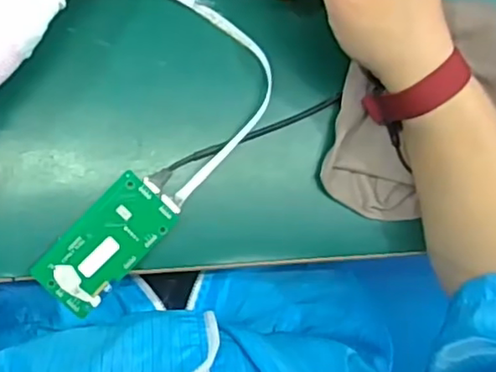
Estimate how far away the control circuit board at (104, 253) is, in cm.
42.0
